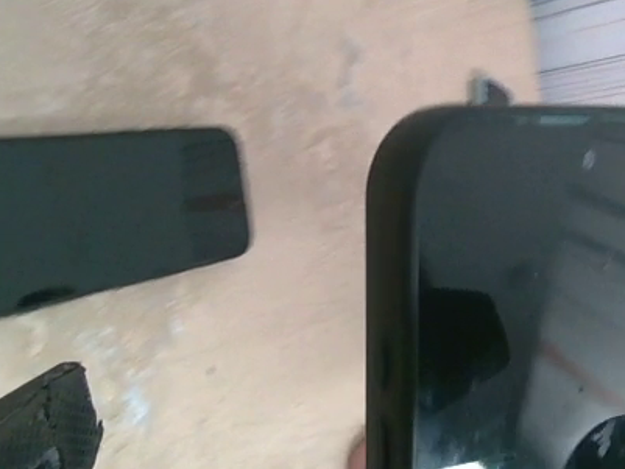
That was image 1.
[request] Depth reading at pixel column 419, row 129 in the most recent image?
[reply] 0.086 m
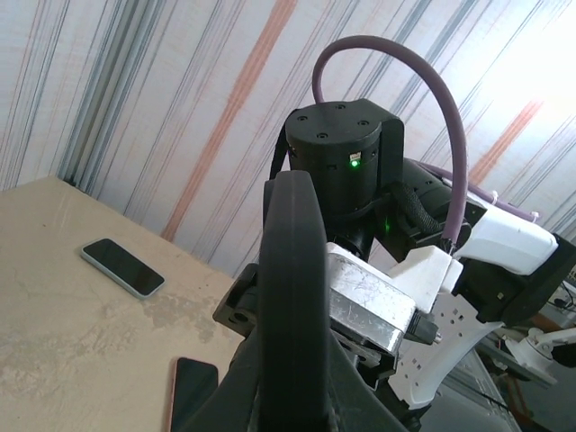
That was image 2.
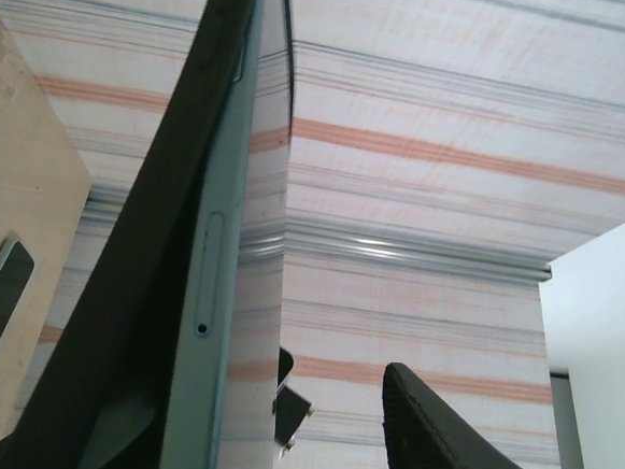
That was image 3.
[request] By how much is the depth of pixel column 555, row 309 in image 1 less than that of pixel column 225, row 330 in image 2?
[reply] 0.564 m
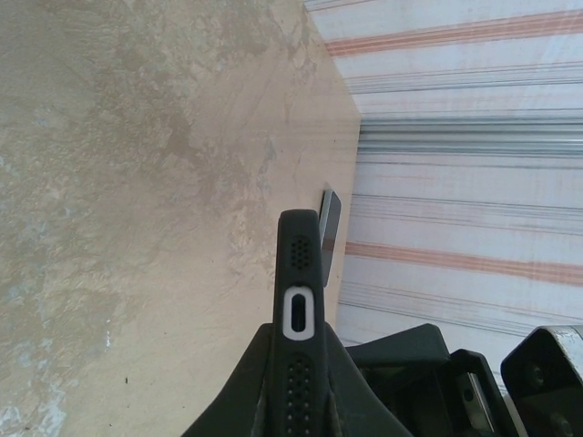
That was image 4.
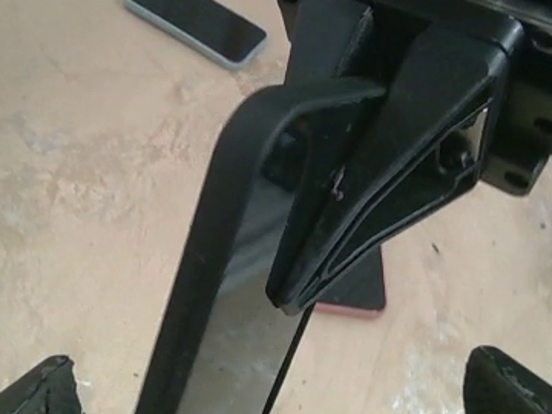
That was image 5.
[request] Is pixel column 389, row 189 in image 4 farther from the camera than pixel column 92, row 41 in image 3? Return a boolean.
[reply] true
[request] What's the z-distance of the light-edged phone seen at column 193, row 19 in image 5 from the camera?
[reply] 0.625 m
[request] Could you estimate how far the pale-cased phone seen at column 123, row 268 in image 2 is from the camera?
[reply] 0.640 m
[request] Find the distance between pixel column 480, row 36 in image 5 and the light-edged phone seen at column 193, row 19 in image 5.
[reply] 0.527 m
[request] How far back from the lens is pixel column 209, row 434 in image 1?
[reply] 0.343 m
